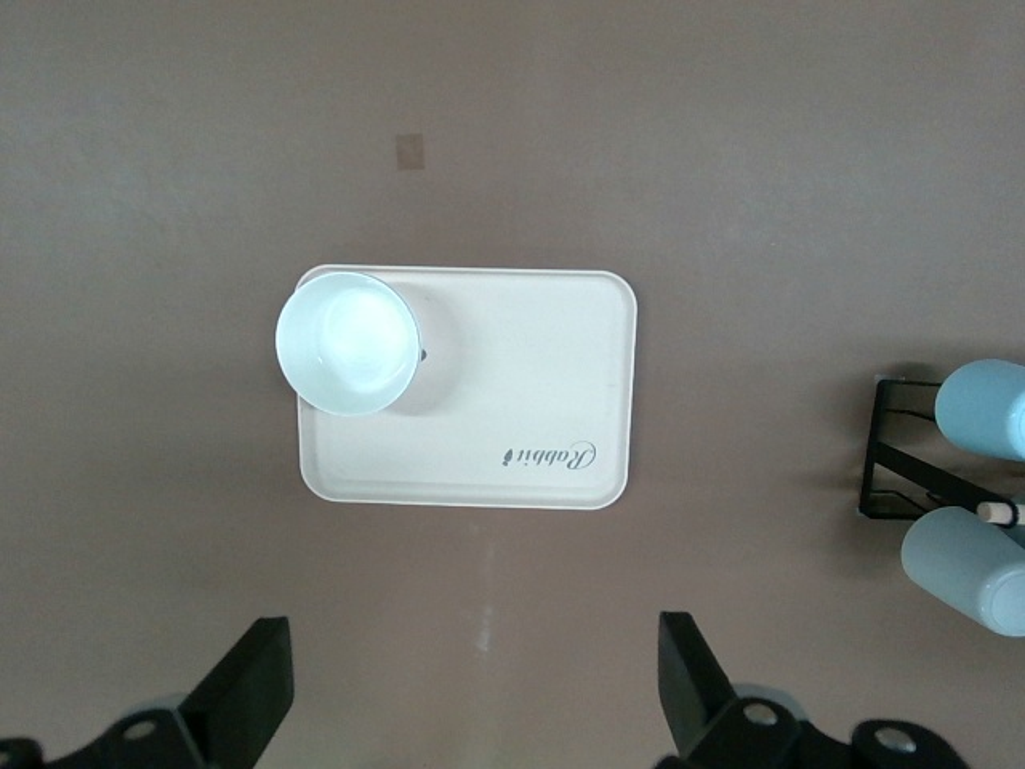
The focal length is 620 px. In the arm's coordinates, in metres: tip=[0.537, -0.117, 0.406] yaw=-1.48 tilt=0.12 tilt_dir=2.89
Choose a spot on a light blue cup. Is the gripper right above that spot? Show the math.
Light blue cup: pixel (980, 401)
Going straight down, the gripper lands at: (523, 370)
Gap right in the picture ≈ 0.333 m
Gap up in the picture ≈ -0.008 m
Picture right, in the arm's axes = (cos(yaw), sin(yaw)) = (cos(-1.48), sin(-1.48)) = (0.091, -0.996)
Picture up, in the arm's axes = (-sin(yaw), cos(yaw)) = (0.996, 0.091)
Move = gap right × picture right + gap up × picture up = 0.333 × (0.091, -0.996) + (-0.008) × (0.996, 0.091) = (0.022, -0.332) m
Goal = tip + move = (0.537, -0.117) + (0.022, -0.332) = (0.559, -0.449) m
Length of the move = √(0.022² + (-0.332)²) = 0.333 m
Lined up (within 0.02 m)? 0.333 ≥ 0.02, so no
